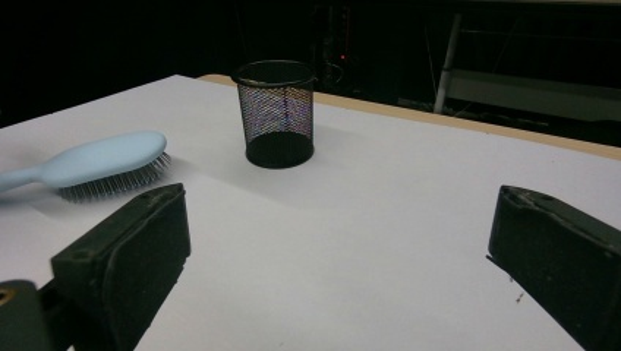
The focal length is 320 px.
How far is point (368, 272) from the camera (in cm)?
23.6
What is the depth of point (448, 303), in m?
0.214
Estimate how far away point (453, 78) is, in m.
1.588
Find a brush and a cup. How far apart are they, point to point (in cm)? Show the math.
Brush: at (94, 167), depth ≈ 29.9 cm
Cup: at (276, 111), depth ≈ 32.0 cm
Offset in the image plane ≈ 17.9 cm
Depth offset = 32.0 − 29.9 = 2.1 cm
Total distance = √(offset in the image plane² + depth offset²) = √(17.9² + 2.1²) = 18.0 cm
